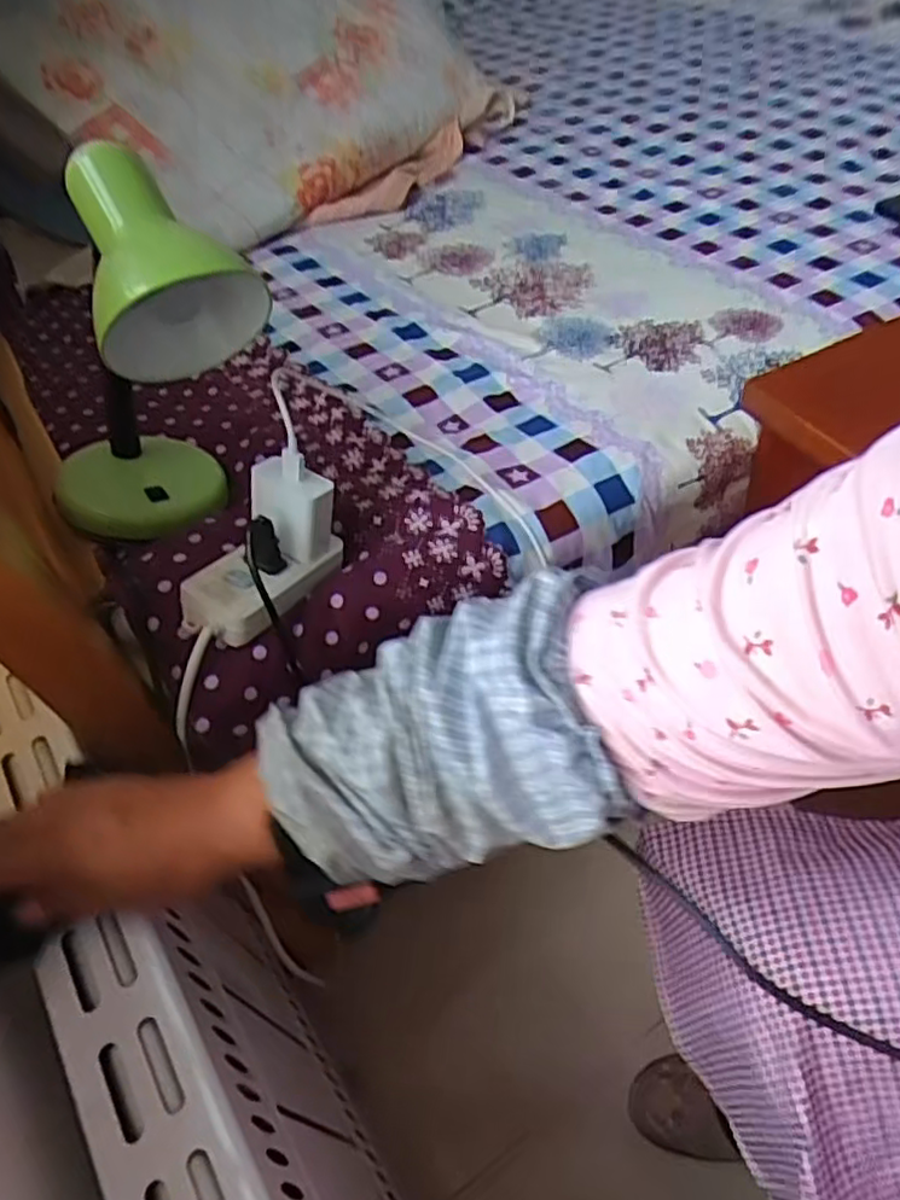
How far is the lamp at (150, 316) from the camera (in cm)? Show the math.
Edge pixels: (122, 144), (112, 540)
Actual size ≈ 28.8 cm
Size in pixels = sqrt((122 - 112)^2 + (540 - 144)^2) = 396 px
Focal length ≈ 760 px
Depth = focal length * actual size / size in pixels = 760 * 28.8 / 396 = 55.3 cm
